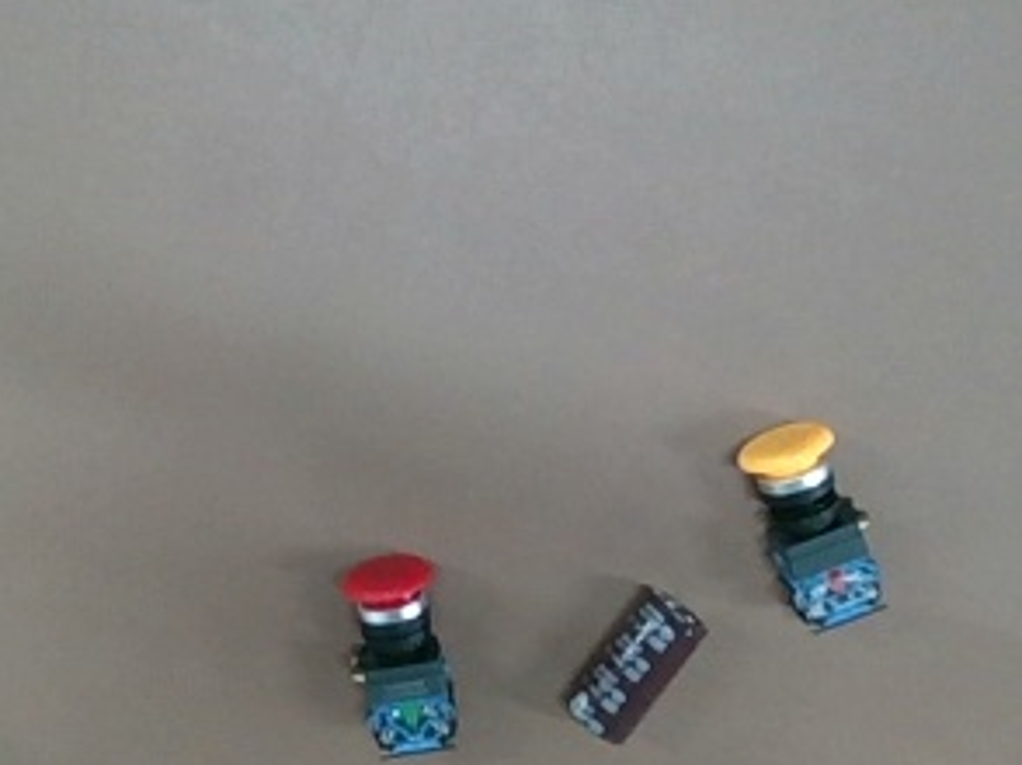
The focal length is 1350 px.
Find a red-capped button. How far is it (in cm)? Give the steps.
Position in the image: (394, 578)
Endpoints: (342, 580), (432, 580)
Size in the image = 432 − 342 = 90 px
True size ≈ 3.7 cm
Depth = focal length × true size / size in the image = 1350 × 3.7 / 90 = 55.5 cm
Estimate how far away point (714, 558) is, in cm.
56.8
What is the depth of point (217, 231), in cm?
55.0
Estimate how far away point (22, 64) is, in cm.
54.0
